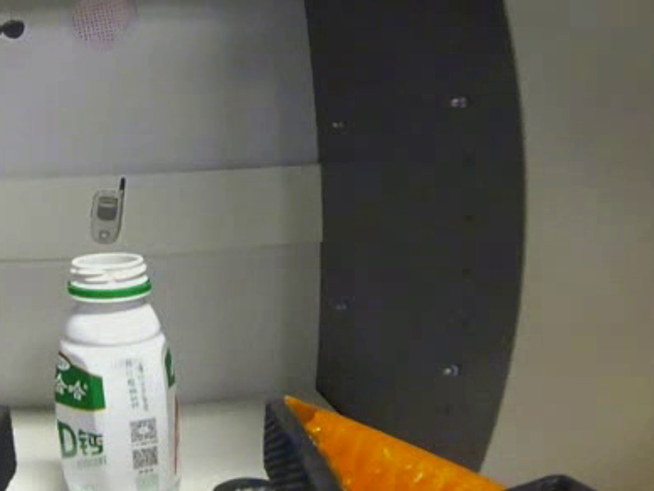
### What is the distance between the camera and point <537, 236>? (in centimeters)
22.3 cm.

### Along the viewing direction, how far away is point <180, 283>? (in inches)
Close to 17.2 in.

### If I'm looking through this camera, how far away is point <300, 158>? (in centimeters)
Somewhere near 46.1 cm.

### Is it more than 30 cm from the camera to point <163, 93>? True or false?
true

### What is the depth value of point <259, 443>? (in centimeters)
About 41.1 cm from the camera.

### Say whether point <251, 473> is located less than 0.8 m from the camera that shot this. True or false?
true

